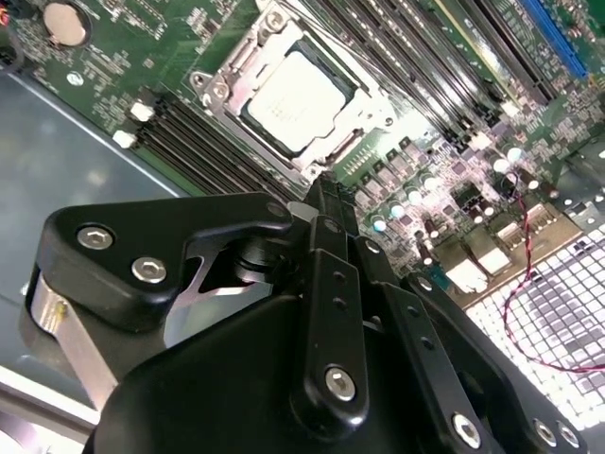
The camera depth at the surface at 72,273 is 6.8 cm.
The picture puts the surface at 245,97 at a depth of 20.3 cm.
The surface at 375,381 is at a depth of 7.5 cm.
